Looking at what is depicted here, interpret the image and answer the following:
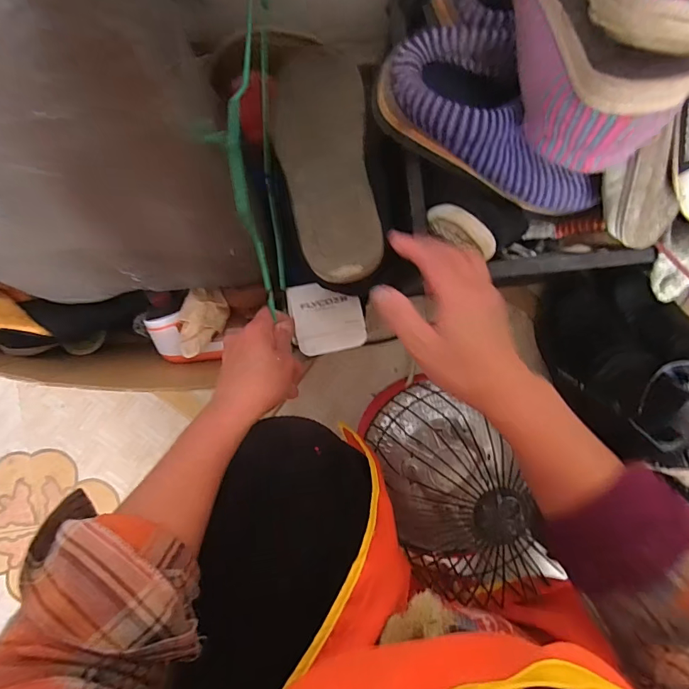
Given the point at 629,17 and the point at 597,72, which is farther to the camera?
the point at 597,72

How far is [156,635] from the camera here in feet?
0.830

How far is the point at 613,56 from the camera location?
0.809ft

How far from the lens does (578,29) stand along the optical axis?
266mm

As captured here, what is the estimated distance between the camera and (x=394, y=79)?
0.351 meters

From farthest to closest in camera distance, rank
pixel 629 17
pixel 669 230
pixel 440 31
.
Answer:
pixel 669 230 > pixel 440 31 > pixel 629 17

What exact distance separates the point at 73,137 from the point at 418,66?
0.888 feet

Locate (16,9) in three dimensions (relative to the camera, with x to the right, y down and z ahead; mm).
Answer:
(-170, -173, 219)

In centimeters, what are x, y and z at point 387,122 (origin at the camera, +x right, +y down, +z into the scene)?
(3.8, -19.4, 37.2)

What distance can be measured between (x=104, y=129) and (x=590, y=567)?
430 millimetres

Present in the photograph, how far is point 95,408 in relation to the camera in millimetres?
604

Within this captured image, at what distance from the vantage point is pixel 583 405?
1.757ft

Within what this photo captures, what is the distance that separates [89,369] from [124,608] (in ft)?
1.242

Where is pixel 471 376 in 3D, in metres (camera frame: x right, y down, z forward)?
(0.084, 0.021, 0.280)

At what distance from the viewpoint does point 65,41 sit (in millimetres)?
239

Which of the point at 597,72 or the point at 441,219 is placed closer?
the point at 597,72

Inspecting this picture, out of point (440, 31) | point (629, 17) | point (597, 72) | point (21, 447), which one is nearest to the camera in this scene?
point (629, 17)

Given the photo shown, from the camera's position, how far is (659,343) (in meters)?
0.564

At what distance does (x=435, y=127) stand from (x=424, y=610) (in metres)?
0.373

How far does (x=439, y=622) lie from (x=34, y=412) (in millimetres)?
596

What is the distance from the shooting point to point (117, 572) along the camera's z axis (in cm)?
25.3

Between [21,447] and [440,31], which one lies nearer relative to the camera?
[440,31]

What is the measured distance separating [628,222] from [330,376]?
15.80 inches
